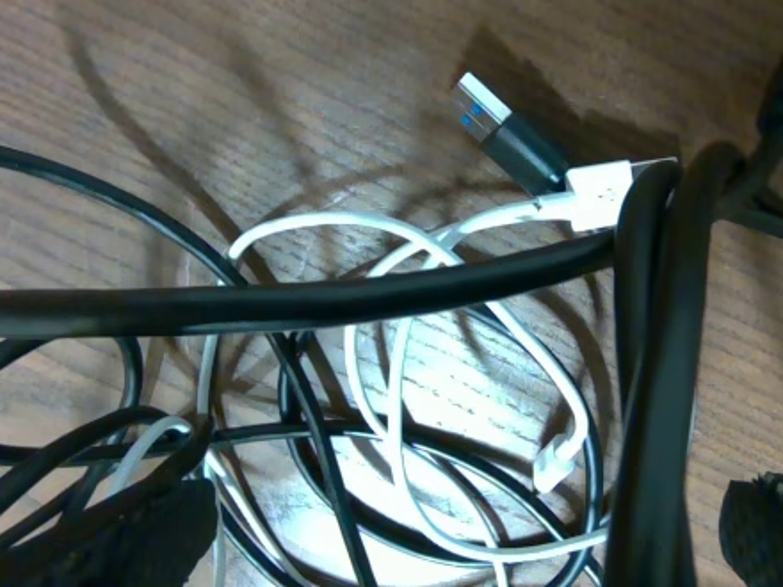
Looking at this picture, how long is the black USB plug seen at (534, 162)? Answer in a sentence.
That's around 3.4 cm.

What's the grasp width for the black USB plug seen at (534, 162)? Answer in a sentence.
That'd be about 1.1 cm.

What distance is the black USB plug seen at (534, 162) from the camera at? Tell me briefly.
About 12.6 cm.

